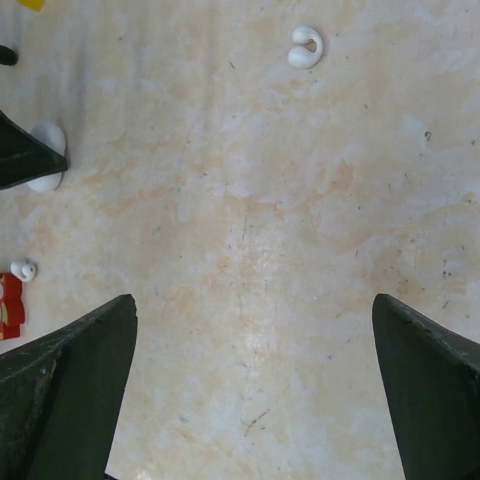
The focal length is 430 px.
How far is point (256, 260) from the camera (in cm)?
31.8
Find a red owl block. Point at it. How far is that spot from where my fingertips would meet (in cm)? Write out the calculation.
Where the fingertips would meet: at (254, 302), depth ~ 14.9 cm
Red owl block: at (2, 307), depth ~ 44.7 cm
Ahead = object depth - fingertip depth = 44.7 - 14.9 = 29.8 cm
Right of the fingertips ~ -27.1 cm
Down from the fingertips ~ 4.7 cm
Distance = sqrt(ahead**2 + right**2 + down**2) = sqrt(29.8**2 + (-27.1)**2 + 4.7**2) = 40.6 cm
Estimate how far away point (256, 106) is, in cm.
31.8
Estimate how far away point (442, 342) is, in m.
0.099
